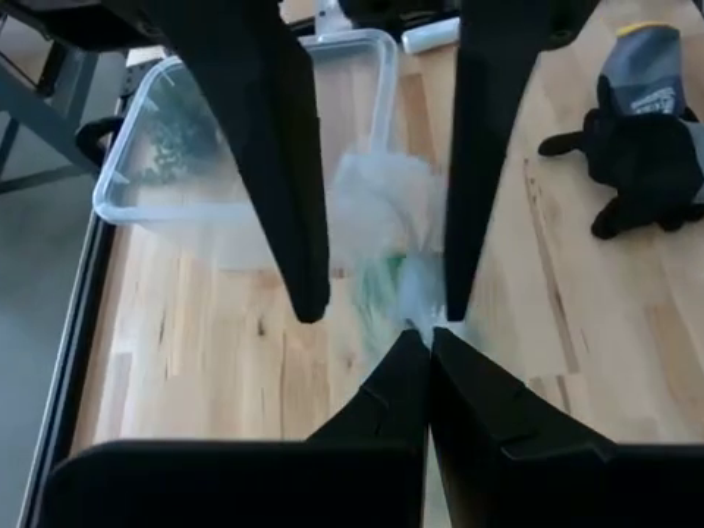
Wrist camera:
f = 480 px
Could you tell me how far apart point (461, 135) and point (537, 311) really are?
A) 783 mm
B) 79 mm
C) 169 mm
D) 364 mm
D

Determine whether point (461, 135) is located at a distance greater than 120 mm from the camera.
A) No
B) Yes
A

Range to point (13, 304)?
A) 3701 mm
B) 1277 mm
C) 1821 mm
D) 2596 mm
C

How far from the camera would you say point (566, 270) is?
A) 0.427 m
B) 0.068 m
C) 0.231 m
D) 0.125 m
A

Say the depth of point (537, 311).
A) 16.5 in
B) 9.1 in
A

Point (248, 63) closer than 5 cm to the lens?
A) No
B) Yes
A

